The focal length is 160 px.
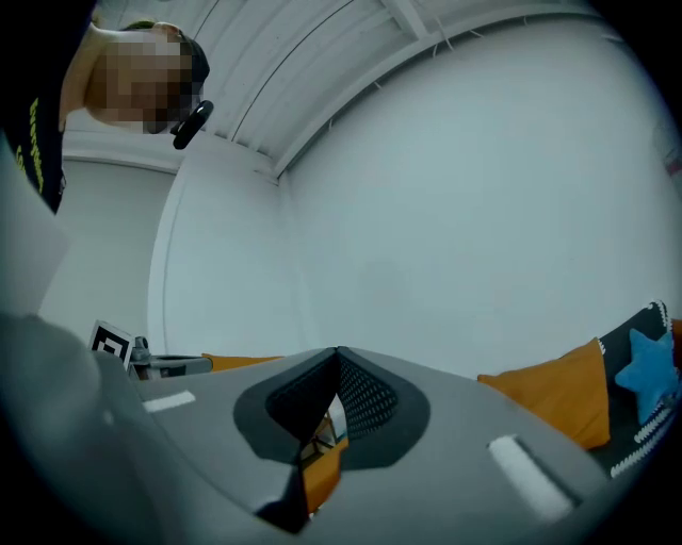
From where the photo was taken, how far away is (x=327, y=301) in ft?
3.73

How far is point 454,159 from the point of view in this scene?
62.8cm

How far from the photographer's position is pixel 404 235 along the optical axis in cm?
80.8

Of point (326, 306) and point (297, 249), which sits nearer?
point (326, 306)

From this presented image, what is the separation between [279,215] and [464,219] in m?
1.55

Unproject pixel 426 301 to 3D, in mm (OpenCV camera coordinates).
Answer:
(412, 150, 715)

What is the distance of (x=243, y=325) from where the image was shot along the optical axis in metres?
0.98

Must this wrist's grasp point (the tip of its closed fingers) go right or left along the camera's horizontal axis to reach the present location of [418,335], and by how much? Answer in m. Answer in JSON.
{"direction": "right", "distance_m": 0.390}

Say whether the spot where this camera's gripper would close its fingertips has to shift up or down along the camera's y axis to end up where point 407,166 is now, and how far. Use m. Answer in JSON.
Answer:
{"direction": "up", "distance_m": 0.657}

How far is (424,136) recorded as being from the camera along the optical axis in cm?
72.2

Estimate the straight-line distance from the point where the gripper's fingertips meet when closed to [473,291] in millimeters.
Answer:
751

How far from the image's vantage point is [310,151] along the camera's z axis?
1.44 metres

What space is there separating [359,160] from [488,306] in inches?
46.39

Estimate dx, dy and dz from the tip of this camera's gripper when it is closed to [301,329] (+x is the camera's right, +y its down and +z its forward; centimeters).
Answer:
(-32.5, 43.5, 116.5)

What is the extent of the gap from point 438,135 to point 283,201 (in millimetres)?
1459

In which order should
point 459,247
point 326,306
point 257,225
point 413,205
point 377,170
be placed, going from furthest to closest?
point 257,225 > point 326,306 > point 377,170 > point 413,205 > point 459,247

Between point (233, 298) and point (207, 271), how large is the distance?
259mm

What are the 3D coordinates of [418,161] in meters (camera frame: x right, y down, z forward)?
(0.436, -0.620, 0.757)

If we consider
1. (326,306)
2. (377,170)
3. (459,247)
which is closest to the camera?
(459,247)

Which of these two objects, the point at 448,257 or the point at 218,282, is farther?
the point at 218,282

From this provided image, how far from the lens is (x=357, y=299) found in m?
0.98

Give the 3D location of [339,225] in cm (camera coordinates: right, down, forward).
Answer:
(-1.2, -32.3, 111.2)

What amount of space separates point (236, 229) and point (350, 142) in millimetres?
1163

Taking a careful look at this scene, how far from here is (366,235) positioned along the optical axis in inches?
37.95

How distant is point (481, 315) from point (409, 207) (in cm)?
63.3

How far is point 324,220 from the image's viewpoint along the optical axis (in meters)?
1.22

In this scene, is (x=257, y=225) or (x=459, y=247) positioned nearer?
(x=459, y=247)
